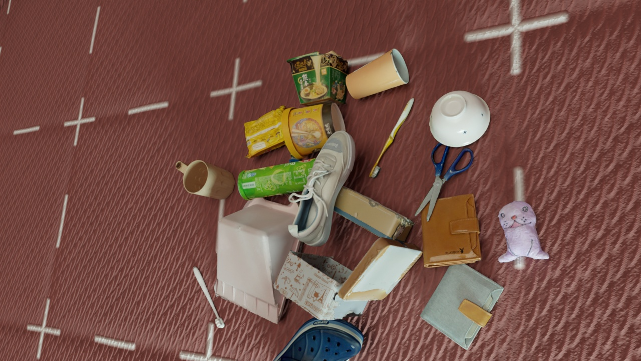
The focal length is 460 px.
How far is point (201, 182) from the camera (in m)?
1.133
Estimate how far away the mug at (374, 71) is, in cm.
100.3
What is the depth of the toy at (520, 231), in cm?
80.9
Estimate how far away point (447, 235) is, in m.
0.847
